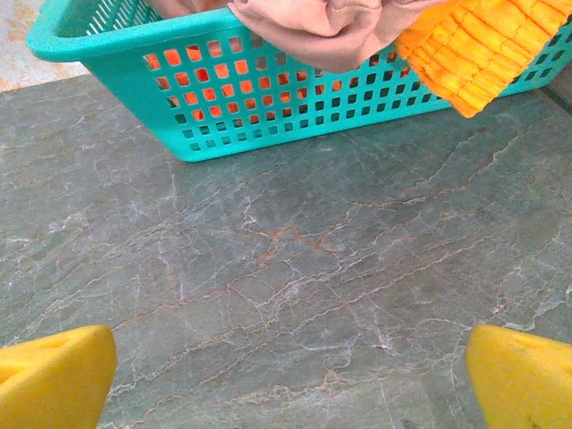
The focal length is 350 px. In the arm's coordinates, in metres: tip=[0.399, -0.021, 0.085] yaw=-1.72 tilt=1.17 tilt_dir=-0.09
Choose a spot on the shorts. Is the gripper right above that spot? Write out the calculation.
Shorts: at (357, 31)
Spot straight below the gripper: (314, 403)
Offset right in the image ≈ 0.030 m
Offset up in the image ≈ 0.092 m
Image right, in the arm's axes = (cos(yaw), sin(yaw)) = (cos(-1.72), sin(-1.72)) = (-0.149, -0.989)
Image up, in the arm's axes = (-sin(yaw), cos(yaw)) = (0.989, -0.149)
Move = offset right * image right + offset up * image up = 0.030 * (-0.149, -0.989) + 0.092 * (0.989, -0.149) = (0.087, -0.043) m
New position = tip + move = (0.399, -0.021) + (0.087, -0.043) = (0.486, -0.064) m
Distance to move = sqrt(0.087^2 + (-0.043)^2) = 0.097 m
Lined up (within 0.02 m)? 0.097 >= 0.02, so no
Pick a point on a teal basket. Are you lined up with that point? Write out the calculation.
Teal basket: at (268, 107)
Spot straight below the gripper: (314, 403)
Offset right in the image ≈ -0.016 m
Offset up in the image ≈ 0.151 m
Image right, in the arm's axes = (cos(yaw), sin(yaw)) = (cos(-1.72), sin(-1.72)) = (-0.149, -0.989)
Image up, in the arm's axes = (-sin(yaw), cos(yaw)) = (0.989, -0.149)
Move = offset right * image right + offset up * image up = -0.016 * (-0.149, -0.989) + 0.151 * (0.989, -0.149) = (0.152, -0.007) m
New position = tip + move = (0.399, -0.021) + (0.152, -0.007) = (0.551, -0.028) m
Distance to move = sqrt(0.152^2 + (-0.007)^2) = 0.152 m
Lined up (within 0.02 m)? 0.152 >= 0.02, so no
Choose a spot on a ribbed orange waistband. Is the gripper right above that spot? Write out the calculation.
Ribbed orange waistband: at (483, 54)
Spot straight below the gripper: (314, 403)
Offset right in the image ≈ 0.083 m
Offset up in the image ≈ 0.108 m
Image right, in the arm's axes = (cos(yaw), sin(yaw)) = (cos(-1.72), sin(-1.72)) = (-0.149, -0.989)
Image up, in the arm's axes = (-sin(yaw), cos(yaw)) = (0.989, -0.149)
Move = offset right * image right + offset up * image up = 0.083 * (-0.149, -0.989) + 0.108 * (0.989, -0.149) = (0.094, -0.098) m
New position = tip + move = (0.399, -0.021) + (0.094, -0.098) = (0.493, -0.119) m
Distance to move = sqrt(0.094^2 + (-0.098)^2) = 0.136 m
Lined up (within 0.02 m)? 0.136 >= 0.02, so no
